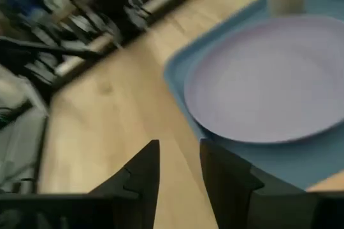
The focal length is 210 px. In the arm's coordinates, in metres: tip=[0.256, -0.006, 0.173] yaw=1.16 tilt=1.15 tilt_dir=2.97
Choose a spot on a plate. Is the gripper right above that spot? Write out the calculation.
Plate: at (278, 83)
Going straight down, the gripper lands at: (250, 227)
Error right in the image ≈ 0.099 m
Error up in the image ≈ 0.201 m
Image right, in the arm's axes = (cos(yaw), sin(yaw)) = (cos(1.16), sin(1.16)) = (0.399, 0.917)
Image up, in the arm's axes = (-sin(yaw), cos(yaw)) = (-0.917, 0.399)
Move = error right × image right + error up × image up = 0.099 × (0.399, 0.917) + 0.201 × (-0.917, 0.399) = (-0.145, 0.171) m
New position = tip + move = (0.256, -0.006) + (-0.145, 0.171) = (0.111, 0.165) m
Distance to move = √((-0.145)² + 0.171²) = 0.224 m
Lined up (within 0.02 m)? 0.224 ≥ 0.02, so no
